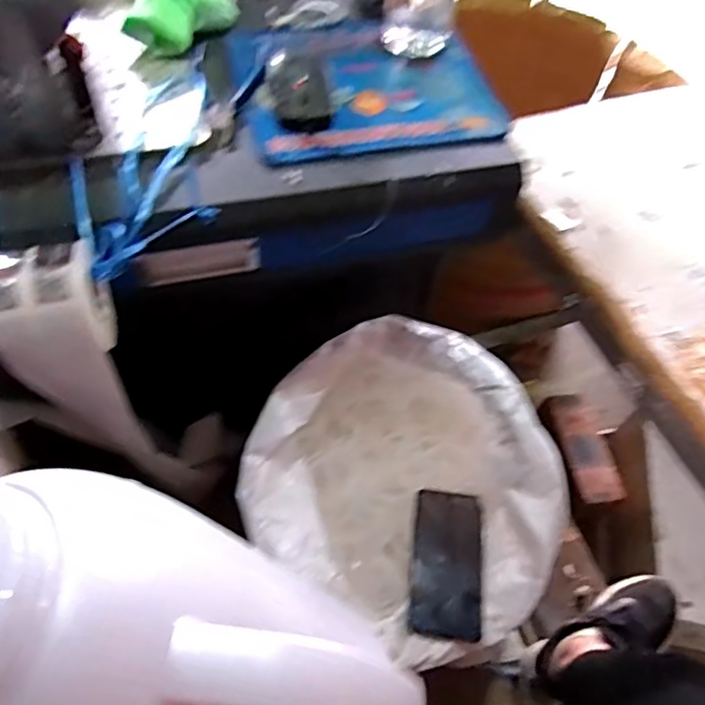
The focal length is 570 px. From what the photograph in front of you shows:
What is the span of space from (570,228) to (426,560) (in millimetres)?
408

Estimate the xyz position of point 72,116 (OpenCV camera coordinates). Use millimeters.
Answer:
(-231, -194, 470)

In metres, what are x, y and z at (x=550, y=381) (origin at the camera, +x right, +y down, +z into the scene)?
(0.469, 0.069, 1.350)

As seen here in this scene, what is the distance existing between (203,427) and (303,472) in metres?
0.363

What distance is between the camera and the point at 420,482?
741 millimetres

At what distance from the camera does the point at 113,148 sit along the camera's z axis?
0.507 meters

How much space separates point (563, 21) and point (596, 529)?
104.3cm

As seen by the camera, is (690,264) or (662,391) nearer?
(662,391)

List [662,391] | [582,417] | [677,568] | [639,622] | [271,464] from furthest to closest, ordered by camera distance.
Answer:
[582,417], [677,568], [639,622], [271,464], [662,391]

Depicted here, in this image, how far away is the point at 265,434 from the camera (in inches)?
26.30

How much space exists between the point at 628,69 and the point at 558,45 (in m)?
0.156

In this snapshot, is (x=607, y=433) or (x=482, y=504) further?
(x=607, y=433)

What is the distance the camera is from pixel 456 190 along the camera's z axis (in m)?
0.543

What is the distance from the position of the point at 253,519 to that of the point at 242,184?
1.195 ft

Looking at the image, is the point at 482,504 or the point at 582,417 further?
the point at 582,417

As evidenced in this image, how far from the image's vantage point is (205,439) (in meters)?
0.988

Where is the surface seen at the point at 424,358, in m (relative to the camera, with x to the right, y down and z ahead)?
(0.091, 0.008, 0.717)

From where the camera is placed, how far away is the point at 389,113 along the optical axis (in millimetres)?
571

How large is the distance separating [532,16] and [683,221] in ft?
2.598

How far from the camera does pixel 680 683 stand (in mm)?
436

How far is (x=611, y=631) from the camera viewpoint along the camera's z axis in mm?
755

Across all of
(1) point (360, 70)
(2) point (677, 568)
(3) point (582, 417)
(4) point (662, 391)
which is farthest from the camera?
(3) point (582, 417)

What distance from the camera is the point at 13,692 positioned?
16.6 cm
